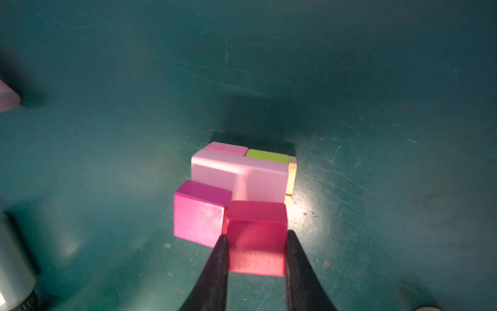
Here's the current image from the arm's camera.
The left/right gap between the gripper fingers and the red square block measures 0.4 centimeters to the right.
In the photo, the magenta square is found to the left of the gripper.
In the end effector frame, the vertical misalignment between the approach axis and the magenta square is 1.0 centimeters up.
Only counting the approach direction, the magenta square is forward of the fingertip plane by 1.1 centimeters.
For the arm to point straight at the red square block, its up/down shift in the gripper's own frame is 1.0 centimeters up.
